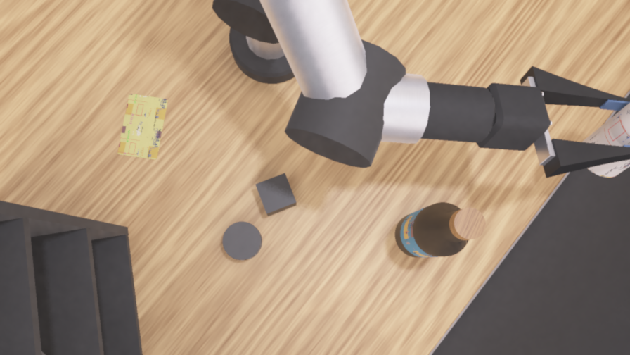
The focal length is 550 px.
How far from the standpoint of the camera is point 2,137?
748 millimetres

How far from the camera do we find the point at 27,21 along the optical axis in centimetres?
77.4

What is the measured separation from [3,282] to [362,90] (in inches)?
13.15

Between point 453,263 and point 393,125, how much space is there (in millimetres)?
314

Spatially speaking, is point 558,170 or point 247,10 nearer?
point 558,170

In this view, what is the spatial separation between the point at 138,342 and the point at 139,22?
1.432 ft

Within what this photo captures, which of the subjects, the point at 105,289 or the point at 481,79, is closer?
the point at 105,289

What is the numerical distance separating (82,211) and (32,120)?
5.70 inches

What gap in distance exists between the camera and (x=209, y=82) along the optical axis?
0.770 metres

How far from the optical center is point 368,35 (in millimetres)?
789

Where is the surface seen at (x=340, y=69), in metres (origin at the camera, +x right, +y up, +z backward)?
(0.021, 0.090, -0.461)

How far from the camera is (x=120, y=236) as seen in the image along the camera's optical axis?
72.4 cm

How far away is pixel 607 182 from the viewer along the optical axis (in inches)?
47.48

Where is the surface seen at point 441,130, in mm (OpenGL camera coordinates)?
(120, 44, -520)

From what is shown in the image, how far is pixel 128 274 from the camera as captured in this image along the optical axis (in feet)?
2.352

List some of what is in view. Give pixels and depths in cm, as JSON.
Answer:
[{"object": "card", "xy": [143, 126], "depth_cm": 75.7}, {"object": "cylinder", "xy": [242, 241], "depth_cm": 70.8}, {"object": "bottle", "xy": [439, 230], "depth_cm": 57.2}, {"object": "block", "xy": [276, 194], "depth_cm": 70.8}]

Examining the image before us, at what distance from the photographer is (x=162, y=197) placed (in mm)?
744
